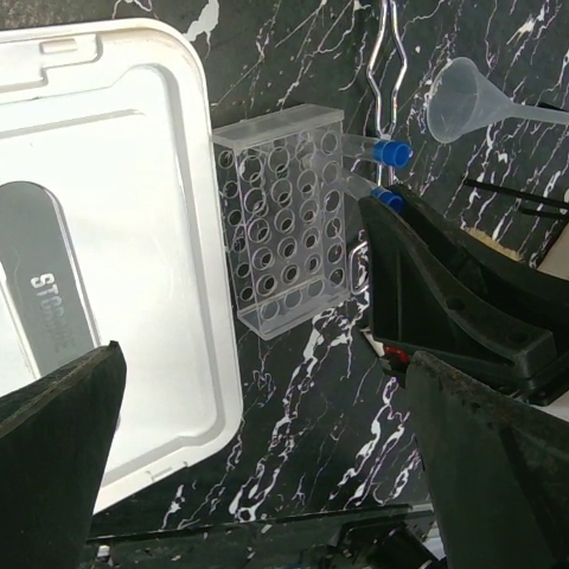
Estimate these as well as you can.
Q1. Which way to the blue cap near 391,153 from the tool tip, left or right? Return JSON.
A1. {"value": "right"}

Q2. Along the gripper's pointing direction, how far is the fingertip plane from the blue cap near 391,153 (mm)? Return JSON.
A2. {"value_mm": 140}

